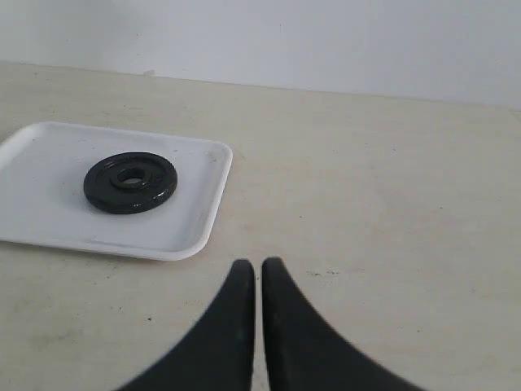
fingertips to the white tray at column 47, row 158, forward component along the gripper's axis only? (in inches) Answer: around 13.3 inches
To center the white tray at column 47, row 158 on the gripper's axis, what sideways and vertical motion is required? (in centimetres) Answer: left 23.7 centimetres, down 6.4 centimetres
